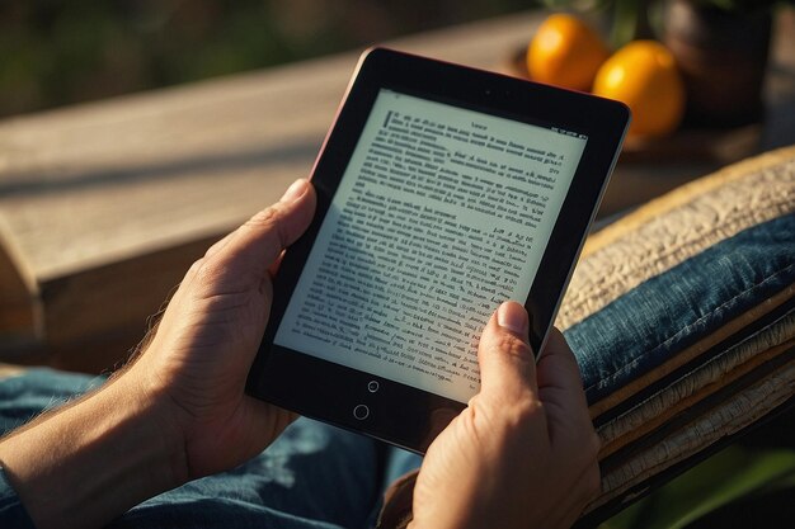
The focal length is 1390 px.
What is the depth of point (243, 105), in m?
1.22
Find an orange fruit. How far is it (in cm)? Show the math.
Pixel: (644, 86)
Opposite edges: (621, 48), (672, 131)
Size in the image = sqrt((672 - 621)^2 + (131 - 48)^2) = 97 px
Actual size: about 7.1 cm
Distance from the camera = focal length * actual size / size in the image = 1390 * 7.1 / 97 = 101.7 cm
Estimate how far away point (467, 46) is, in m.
1.34
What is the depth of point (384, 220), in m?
0.70
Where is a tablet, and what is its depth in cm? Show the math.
Pixel: (429, 239)
Opposite edges: (307, 414), (536, 86)
Size in the image = sqrt((536 - 307)^2 + (414 - 86)^2) = 400 px
Actual size: about 19.8 cm
Distance from the camera = focal length * actual size / size in the image = 1390 * 19.8 / 400 = 68.8 cm
